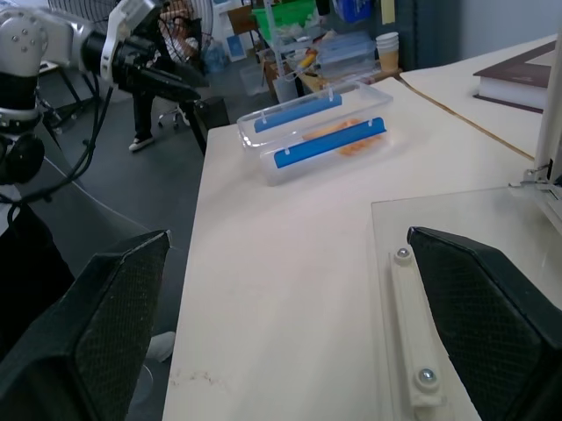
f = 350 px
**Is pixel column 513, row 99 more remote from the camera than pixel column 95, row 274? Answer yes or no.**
yes

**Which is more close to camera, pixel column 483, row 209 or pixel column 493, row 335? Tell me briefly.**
pixel column 493, row 335

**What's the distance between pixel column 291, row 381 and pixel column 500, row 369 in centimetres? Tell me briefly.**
approx 19.3 cm

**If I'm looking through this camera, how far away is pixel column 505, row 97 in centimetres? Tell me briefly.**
Around 48.0 cm.

